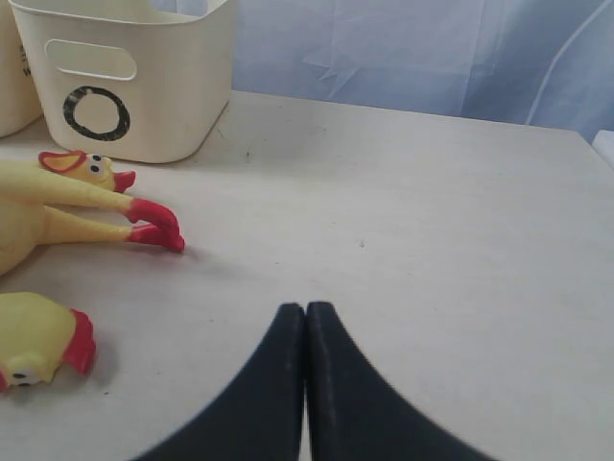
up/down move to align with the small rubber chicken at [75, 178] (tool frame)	Down by 4.0 cm.
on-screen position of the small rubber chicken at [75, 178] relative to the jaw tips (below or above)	Above.
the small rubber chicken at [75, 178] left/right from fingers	Left by 18.6 cm.
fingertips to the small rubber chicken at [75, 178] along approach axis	27.8 cm.
